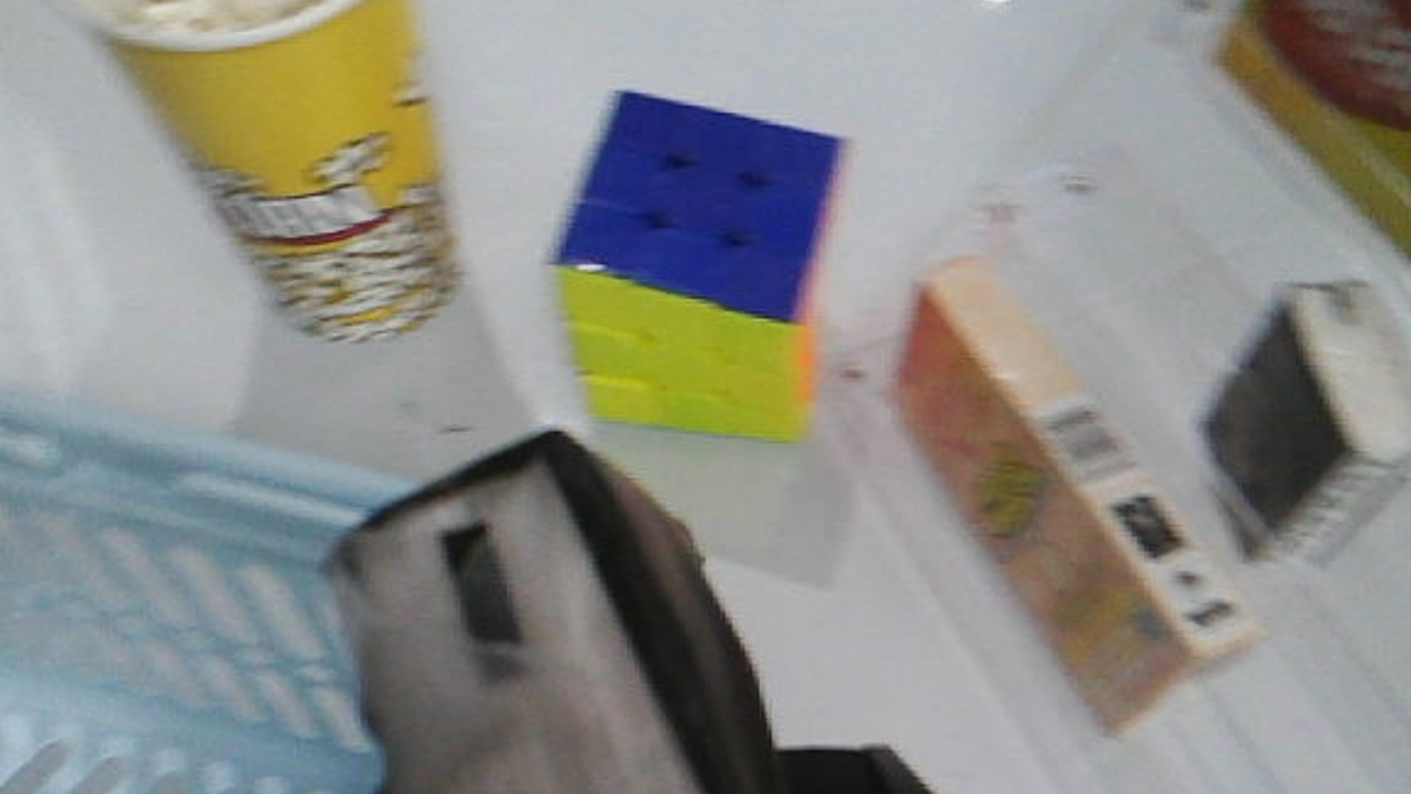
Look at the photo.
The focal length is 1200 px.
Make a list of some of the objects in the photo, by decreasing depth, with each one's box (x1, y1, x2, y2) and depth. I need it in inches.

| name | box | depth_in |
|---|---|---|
| rubik's cube | [554, 93, 843, 441] | 16.3 |
| orange cardboard box | [894, 257, 1257, 730] | 15.0 |

